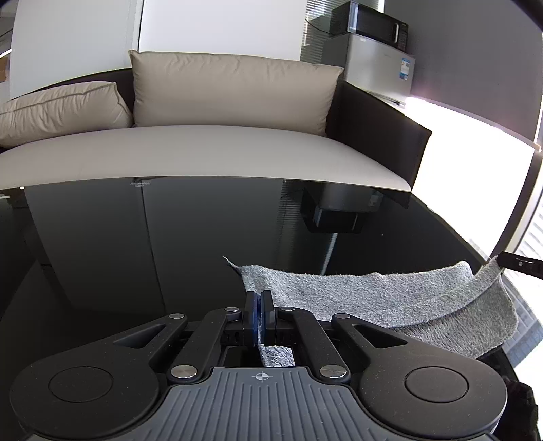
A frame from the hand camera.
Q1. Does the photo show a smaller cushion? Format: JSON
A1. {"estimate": true}

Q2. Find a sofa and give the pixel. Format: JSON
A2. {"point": [204, 152]}

